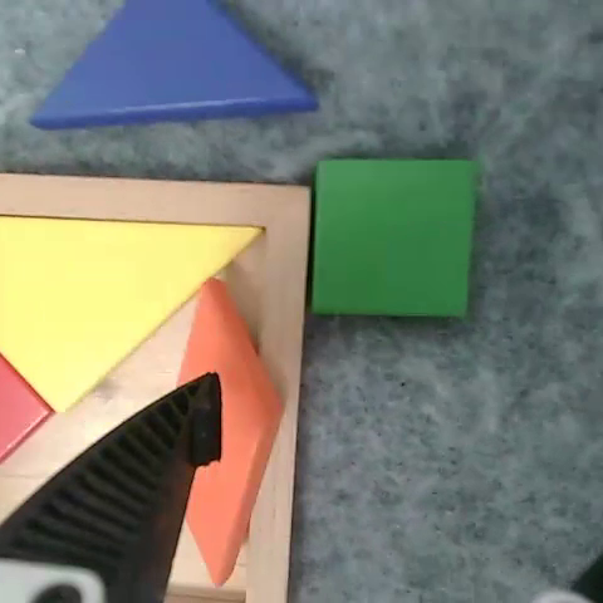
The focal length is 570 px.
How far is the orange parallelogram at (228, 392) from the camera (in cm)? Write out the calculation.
Actual span: about 7.0 cm
Opposite edges: (222, 283), (239, 549)
Span in the image = sqrt((239 - 222)^2 + (549 - 283)^2) = 267 px
Depth = focal length * actual span / span in the image = 570 * 7.0 / 267 = 14.9 cm
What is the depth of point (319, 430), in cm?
15.2
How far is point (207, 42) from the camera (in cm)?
13.2
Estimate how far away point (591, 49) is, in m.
0.131
